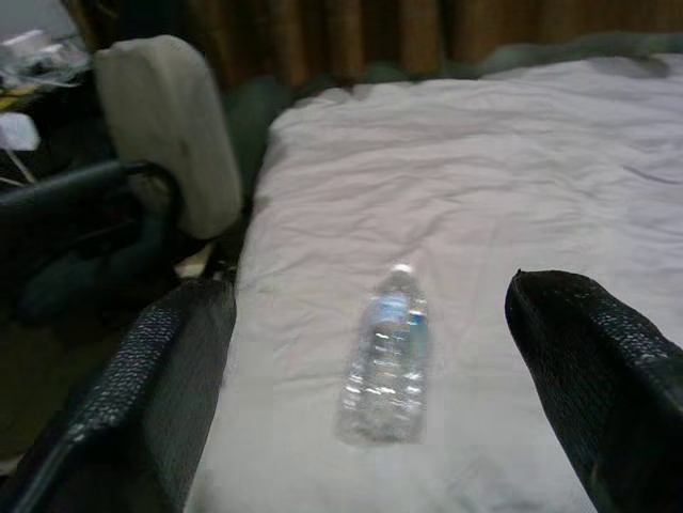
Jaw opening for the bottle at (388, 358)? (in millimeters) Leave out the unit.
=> 73
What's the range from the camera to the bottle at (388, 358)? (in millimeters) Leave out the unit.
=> 439
